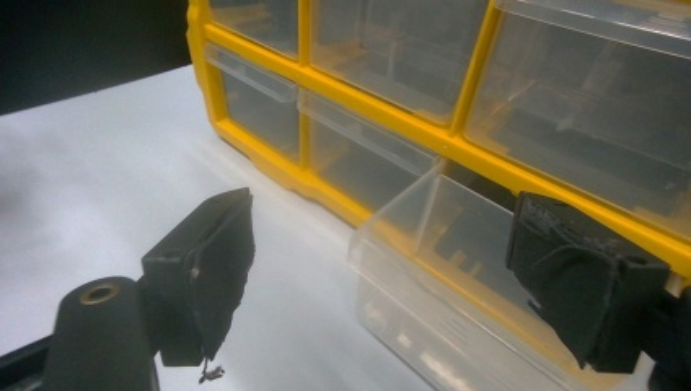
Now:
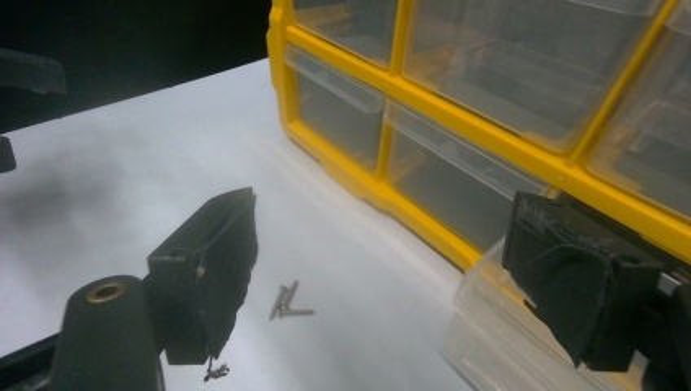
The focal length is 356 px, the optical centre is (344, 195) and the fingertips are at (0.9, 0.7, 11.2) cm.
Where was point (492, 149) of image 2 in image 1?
[391, 127]
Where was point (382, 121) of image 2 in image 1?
[297, 110]
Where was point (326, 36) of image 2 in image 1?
[243, 33]
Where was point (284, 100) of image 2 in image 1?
[210, 98]
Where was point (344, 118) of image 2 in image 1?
[267, 111]
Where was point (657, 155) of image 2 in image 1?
[522, 124]
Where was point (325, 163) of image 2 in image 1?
[254, 158]
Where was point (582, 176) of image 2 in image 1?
[461, 143]
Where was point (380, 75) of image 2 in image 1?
[292, 67]
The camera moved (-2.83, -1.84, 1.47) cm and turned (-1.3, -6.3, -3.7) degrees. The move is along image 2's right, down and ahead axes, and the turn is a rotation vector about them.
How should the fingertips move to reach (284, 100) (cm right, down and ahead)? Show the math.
Same point in image 1: (210, 98)
Lens distortion: small
Without the rotation = (210, 98) rotated by (1.3, 6.3, 3.7) degrees = (259, 86)
Parallax in x = 259 − 284 = -25 px
Pixels from centre = 259 − 344 = -85 px
Depth = (focal length × move right − pixels from centre × move ahead) ÷ parallax = (356 × (-2.83) − (-85) × 1.47) ÷ (-25) = (-1007.48 − (-124.95)) ÷ (-25) = -882.53 ÷ (-25) = 35.3 cm
Right of the camera = (x − centre x) × depth ÷ focal length = (284 − 344) × 35.3 ÷ 356 = -5.9 cm
Down from the camera = (y − centre y) × depth ÷ focal length = (100 − 195) × 35.3 ÷ 356 = -9.4 cm
From the fingertips = (right, down, depth) − fingertips = (-5.9, -9.4, 35.3) − (0.9, 0.7, 11.2) = (-6.8, -10.1, 24.1) cm
Is that point where the fingertips would close? no
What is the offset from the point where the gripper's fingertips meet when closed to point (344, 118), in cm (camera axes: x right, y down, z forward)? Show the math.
Same point in image 1: (267, 111)
Lens distortion: small
Without the rotation = (267, 111) rotated by (1.3, 6.3, 3.7) degrees = (313, 100)
Parallax in x = 313 − 344 = -31 px
Pixels from centre = 313 − 344 = -31 px
Depth = (focal length × move right − pixels from centre × move ahead) ÷ parallax = (356 × (-2.83) − (-31) × 1.47) ÷ (-31) = (-1007.48 − (-45.57)) ÷ (-31) = -961.91 ÷ (-31) = 31.0 cm
Right of the camera = (x − centre x) × depth ÷ focal length = (344 − 344) × 31.0 ÷ 356 = 0.0 cm
Down from the camera = (y − centre y) × depth ÷ focal length = (118 − 195) × 31.0 ÷ 356 = -6.7 cm
From the fingertips = (right, down, depth) − fingertips = (0.0, -6.7, 31.0) − (0.9, 0.7, 11.2) = (-0.9, -7.4, 19.8) cm
Is that point where the fingertips would close? no
